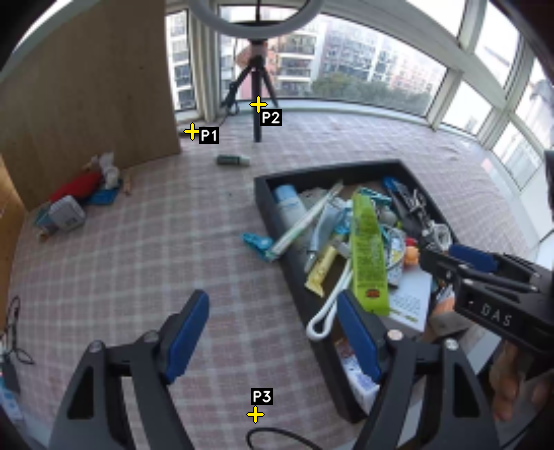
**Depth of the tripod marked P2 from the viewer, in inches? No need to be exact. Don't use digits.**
Fifteen inches

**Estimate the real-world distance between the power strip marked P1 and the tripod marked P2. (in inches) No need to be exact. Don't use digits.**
Six inches

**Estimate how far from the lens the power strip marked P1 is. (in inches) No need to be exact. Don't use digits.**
Seventeen inches

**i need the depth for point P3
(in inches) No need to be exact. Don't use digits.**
Seven inches

